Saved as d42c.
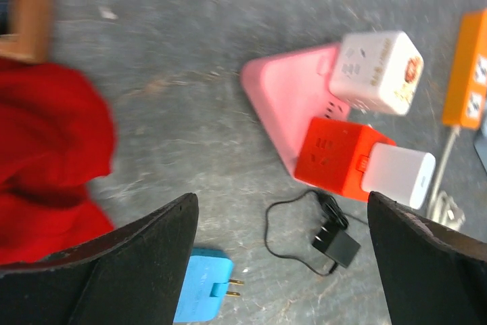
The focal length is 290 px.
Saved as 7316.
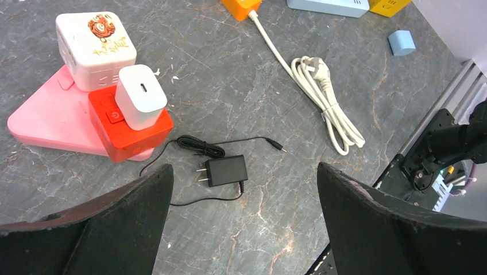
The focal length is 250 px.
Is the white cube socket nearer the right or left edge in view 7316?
left
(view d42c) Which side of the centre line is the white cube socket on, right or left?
right
